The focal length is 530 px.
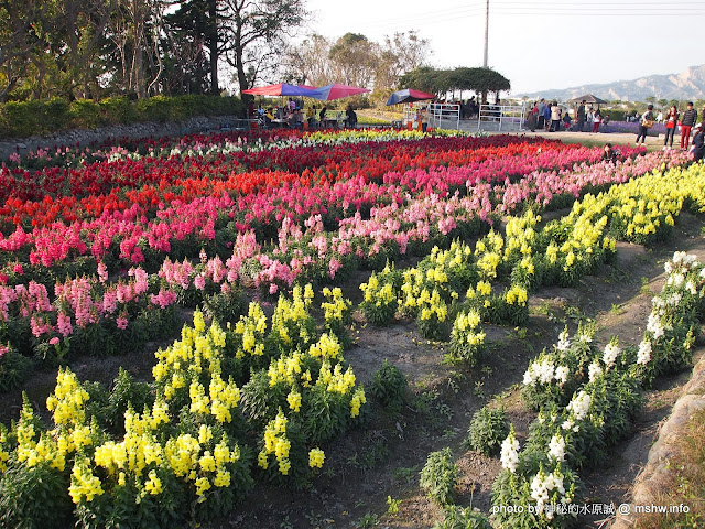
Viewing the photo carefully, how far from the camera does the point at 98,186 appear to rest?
12.1 meters

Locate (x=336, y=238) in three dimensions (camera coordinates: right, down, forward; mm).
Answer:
(-258, -419, 8641)

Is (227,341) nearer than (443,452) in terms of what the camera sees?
No

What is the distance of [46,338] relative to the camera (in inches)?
235

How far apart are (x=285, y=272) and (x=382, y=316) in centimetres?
155

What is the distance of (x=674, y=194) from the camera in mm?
12688

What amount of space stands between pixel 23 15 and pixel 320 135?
47.4ft

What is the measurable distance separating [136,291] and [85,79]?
77.8 feet

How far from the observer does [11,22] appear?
23656 mm

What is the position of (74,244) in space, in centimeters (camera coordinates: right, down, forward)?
(-426, -31, 818)

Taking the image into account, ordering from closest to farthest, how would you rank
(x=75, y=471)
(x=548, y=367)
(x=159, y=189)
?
(x=75, y=471) < (x=548, y=367) < (x=159, y=189)

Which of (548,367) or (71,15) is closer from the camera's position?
(548,367)

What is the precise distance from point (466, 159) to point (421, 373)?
12184 millimetres

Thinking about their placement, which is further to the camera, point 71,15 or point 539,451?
point 71,15

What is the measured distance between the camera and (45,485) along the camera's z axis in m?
3.71

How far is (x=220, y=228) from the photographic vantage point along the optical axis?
400 inches

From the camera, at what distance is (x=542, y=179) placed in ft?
47.4

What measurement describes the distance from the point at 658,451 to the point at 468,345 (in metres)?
2.39

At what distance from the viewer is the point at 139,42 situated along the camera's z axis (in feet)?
88.3

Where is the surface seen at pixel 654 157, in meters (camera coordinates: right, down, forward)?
(10.51, -3.73, 18.56)

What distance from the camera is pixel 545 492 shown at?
3.72m

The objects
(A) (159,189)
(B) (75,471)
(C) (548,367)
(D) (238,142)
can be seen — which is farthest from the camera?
(D) (238,142)

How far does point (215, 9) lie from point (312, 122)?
39.7 ft
